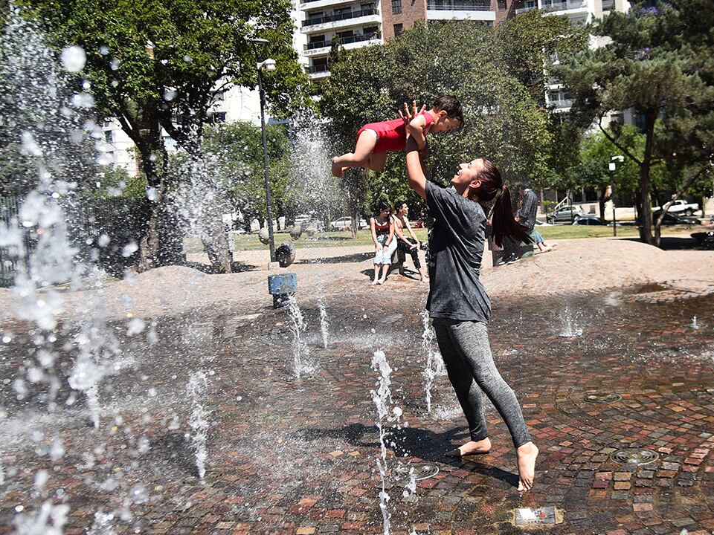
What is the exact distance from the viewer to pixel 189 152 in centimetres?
2434

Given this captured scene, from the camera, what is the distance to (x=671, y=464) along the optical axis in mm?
3918

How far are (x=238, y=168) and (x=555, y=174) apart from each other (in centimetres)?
2442

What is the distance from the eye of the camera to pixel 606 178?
49.9m

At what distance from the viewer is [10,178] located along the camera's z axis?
99.6 feet

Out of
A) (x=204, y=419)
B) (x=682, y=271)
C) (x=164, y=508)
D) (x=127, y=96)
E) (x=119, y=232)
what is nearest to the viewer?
(x=164, y=508)

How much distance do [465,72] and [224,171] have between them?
2877cm

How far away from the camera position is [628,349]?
278 inches

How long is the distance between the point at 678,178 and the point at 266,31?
28.7m

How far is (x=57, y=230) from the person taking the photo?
80.5 feet

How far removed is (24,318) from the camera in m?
14.4

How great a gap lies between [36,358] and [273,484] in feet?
21.9

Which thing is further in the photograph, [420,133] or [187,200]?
[187,200]

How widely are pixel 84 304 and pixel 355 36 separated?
55.8 meters

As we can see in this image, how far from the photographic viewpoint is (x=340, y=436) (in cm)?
480

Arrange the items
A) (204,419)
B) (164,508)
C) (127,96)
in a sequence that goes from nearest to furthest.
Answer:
1. (164,508)
2. (204,419)
3. (127,96)

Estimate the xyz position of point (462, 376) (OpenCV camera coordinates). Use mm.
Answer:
(636, 658, 4075)

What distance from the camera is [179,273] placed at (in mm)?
20196

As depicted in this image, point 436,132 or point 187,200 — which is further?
point 187,200

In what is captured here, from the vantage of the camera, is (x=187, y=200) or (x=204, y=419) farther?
(x=187, y=200)

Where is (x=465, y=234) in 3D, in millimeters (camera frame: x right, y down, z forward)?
(633, -192, 3917)

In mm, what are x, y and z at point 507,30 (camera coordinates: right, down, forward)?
(8680, -13648, 38869)

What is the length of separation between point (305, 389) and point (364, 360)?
4.18ft
